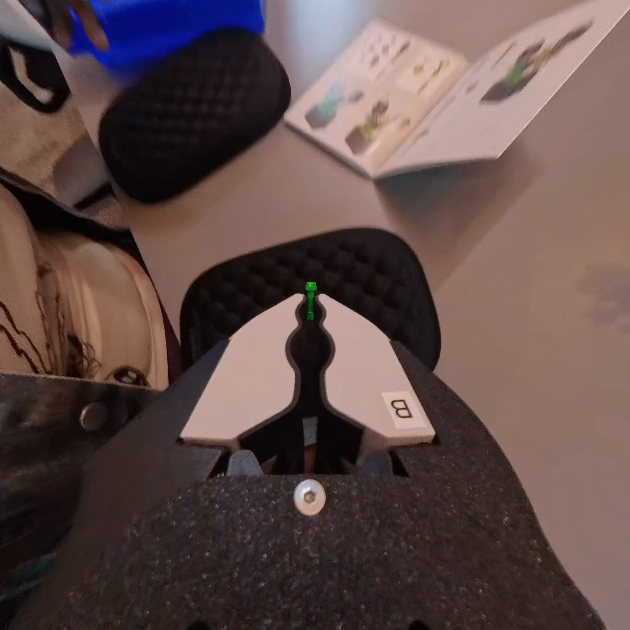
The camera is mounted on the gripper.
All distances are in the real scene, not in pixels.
From the point at (x=184, y=217) to the point at (x=341, y=143) it is 149 millimeters.
Measured from the camera, the farther of the point at (x=581, y=465) and the point at (x=598, y=189) is the point at (x=598, y=189).
Comparing how far the point at (x=512, y=360) and the point at (x=286, y=364) are from the camera, the nearer is the point at (x=286, y=364).
